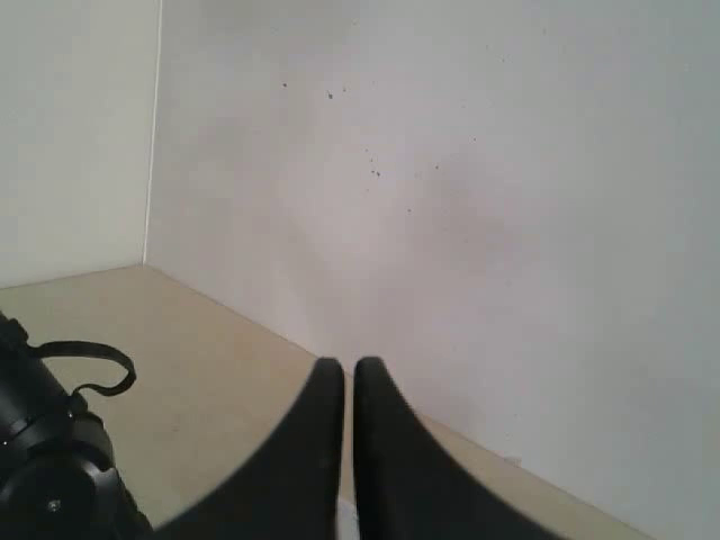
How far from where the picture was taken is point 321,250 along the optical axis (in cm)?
88.4

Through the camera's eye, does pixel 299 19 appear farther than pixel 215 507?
Yes

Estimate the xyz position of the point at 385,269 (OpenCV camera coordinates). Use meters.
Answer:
(0.040, 0.033, 0.814)

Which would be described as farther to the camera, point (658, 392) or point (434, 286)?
point (434, 286)

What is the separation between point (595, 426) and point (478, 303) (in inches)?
7.80

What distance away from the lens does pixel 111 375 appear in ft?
2.47

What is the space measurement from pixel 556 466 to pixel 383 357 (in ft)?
0.90

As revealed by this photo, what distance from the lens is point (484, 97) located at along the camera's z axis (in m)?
0.69

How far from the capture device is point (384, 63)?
30.44 inches

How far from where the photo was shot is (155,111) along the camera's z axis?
1086 mm

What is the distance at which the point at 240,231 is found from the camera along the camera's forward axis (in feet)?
3.25

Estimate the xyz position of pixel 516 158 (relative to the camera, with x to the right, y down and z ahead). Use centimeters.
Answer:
(19.4, -10.9, 68.0)

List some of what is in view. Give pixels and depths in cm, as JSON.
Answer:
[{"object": "pale wall", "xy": [473, 203], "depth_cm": 72.1}]

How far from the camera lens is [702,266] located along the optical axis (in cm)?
57.9

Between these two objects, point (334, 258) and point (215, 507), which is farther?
point (334, 258)

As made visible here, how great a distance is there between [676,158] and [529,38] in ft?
0.70

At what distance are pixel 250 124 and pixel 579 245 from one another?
22.39 inches

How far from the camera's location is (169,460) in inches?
24.30
